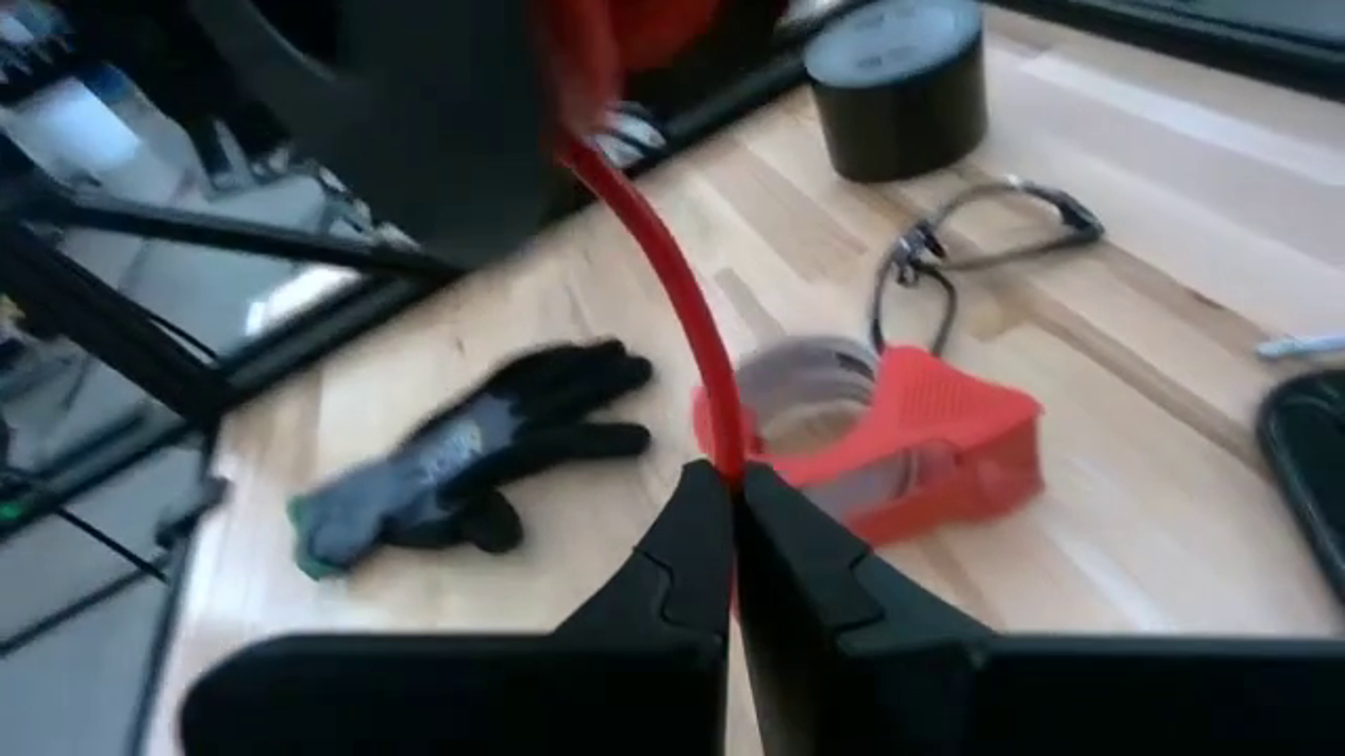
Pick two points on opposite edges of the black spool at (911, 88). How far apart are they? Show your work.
Actual size ≈ 10.1 cm
Endpoints: (814, 95), (984, 84)
Size in the image = √((984 − 814)² + (95 − 84)²) = 170 px
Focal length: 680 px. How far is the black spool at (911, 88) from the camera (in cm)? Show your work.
Depth = focal length × actual size / size in the image = 680 × 10.1 / 170 = 40.4 cm
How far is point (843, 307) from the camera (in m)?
0.39
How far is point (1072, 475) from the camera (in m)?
0.28
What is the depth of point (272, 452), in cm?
51.5
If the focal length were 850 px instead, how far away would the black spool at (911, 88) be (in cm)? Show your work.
Depth = focal length × actual size / size in the image = 850 × 10.1 / 170 = 50.5 cm
